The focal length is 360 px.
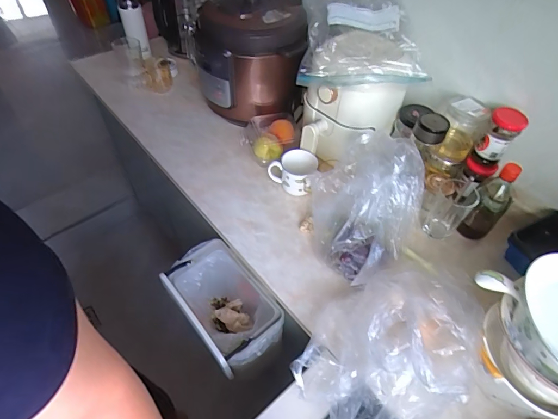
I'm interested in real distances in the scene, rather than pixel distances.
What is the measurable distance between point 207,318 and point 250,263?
8.37 inches

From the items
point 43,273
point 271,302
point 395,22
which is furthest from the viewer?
point 271,302

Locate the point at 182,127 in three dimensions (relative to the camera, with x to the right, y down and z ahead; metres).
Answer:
(-0.251, -0.214, 0.937)

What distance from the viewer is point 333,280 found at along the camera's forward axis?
2.229 feet

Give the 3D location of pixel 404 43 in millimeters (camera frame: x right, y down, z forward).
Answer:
(240, -316, 678)

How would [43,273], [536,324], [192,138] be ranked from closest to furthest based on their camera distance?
[43,273] < [536,324] < [192,138]

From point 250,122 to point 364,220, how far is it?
0.413m

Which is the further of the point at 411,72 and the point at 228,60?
the point at 228,60

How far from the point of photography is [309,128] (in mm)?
780

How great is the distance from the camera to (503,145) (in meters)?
0.675

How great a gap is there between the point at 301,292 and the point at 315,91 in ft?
1.326

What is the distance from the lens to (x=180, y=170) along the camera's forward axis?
836 millimetres

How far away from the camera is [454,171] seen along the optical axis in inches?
30.03

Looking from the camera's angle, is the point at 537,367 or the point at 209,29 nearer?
the point at 537,367

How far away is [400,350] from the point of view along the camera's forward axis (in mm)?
474

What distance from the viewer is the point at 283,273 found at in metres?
0.682

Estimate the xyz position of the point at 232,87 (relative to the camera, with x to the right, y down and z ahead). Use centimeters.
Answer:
(-10.6, -27.8, 81.8)

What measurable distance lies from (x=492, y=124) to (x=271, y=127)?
1.506 ft

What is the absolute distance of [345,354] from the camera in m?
0.568

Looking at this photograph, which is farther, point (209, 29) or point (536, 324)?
point (209, 29)

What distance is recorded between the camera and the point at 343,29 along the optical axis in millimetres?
726

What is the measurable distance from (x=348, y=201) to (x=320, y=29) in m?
0.352

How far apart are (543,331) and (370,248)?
10.16 inches
